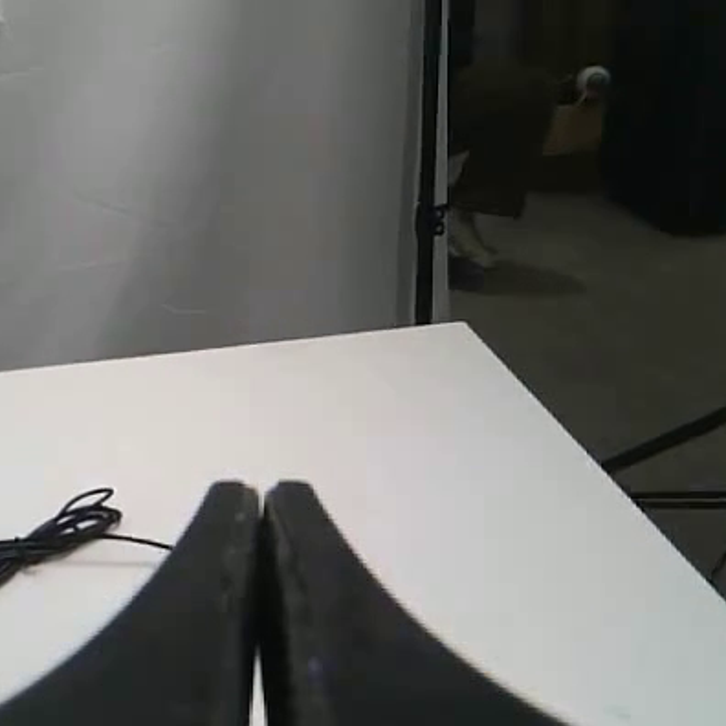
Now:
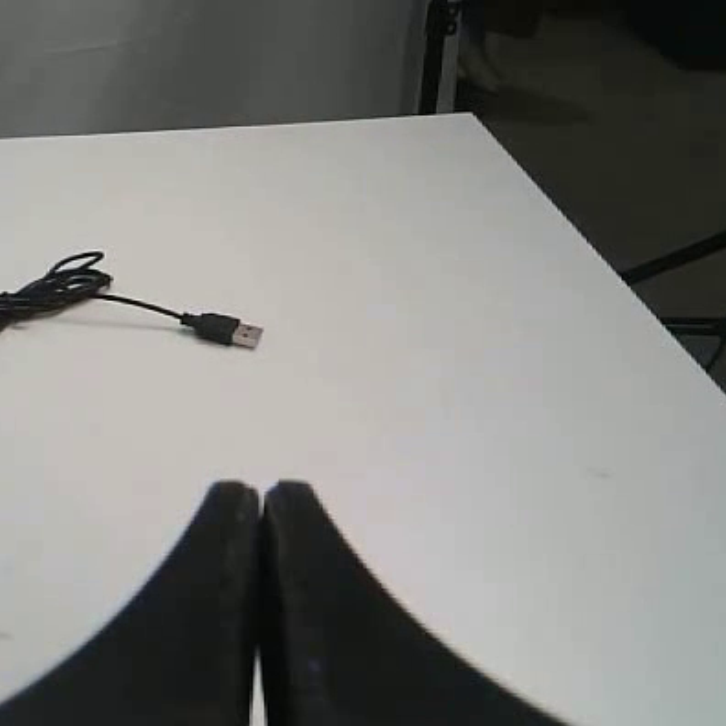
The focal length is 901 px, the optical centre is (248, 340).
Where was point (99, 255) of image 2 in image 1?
[110, 491]
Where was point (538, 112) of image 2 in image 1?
[533, 285]
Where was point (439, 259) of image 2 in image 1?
[441, 478]
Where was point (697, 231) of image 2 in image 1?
[704, 397]
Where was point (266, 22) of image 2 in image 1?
[265, 230]
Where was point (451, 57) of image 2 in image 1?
[441, 254]
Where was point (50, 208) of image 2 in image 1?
[61, 439]
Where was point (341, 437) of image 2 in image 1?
hidden
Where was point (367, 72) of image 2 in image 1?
[363, 269]
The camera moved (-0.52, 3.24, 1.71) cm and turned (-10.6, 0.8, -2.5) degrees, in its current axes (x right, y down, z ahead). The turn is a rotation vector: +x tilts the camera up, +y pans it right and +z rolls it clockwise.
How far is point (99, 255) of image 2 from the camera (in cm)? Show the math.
Match in image 1: (110, 491)
Lens distortion: small
Without the rotation = (110, 491) rotated by (10.6, -0.8, 2.5) degrees = (96, 317)
Parallax in y = 317 - 255 = 62 px
Pixels from centre = 317 - 340 = -23 px
Depth = (focal length * move down - pixels from centre * move ahead) / parallax = (901 * 3.24 - (-23) * 1.71) / 62 = (2919.24 - (-39.33)) / 62 = 2958.57 / 62 = 47.7 cm
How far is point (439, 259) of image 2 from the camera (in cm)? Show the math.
Match in image 1: (441, 478)
Lens distortion: small
Without the rotation = (441, 478) rotated by (10.6, -0.8, 2.5) degrees = (423, 318)
Parallax in y = 318 - 259 = 59 px
Pixels from centre = 318 - 340 = -22 px
Depth = (focal length * move down - pixels from centre * move ahead) / parallax = (901 * 3.24 - (-22) * 1.71) / 59 = (2919.24 - (-37.62)) / 59 = 2956.86 / 59 = 50.1 cm
